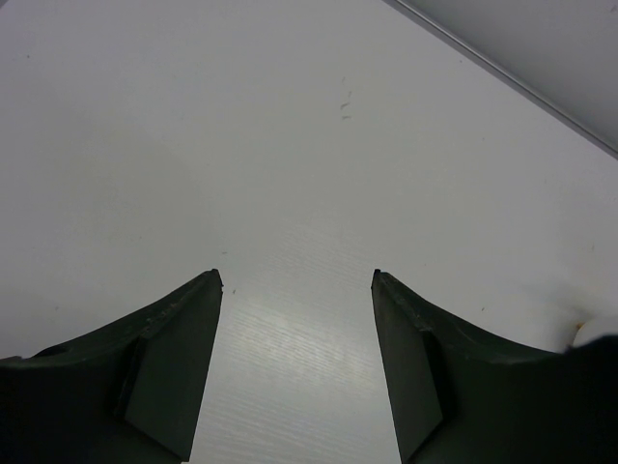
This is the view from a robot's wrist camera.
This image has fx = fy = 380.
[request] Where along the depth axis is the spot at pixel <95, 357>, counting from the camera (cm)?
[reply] 6.8 centimetres.
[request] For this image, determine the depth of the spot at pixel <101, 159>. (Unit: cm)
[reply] 34.7 centimetres.
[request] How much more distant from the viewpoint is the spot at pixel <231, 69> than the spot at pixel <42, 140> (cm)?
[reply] 9.0 centimetres.
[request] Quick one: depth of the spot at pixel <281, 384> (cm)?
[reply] 35.5 centimetres.
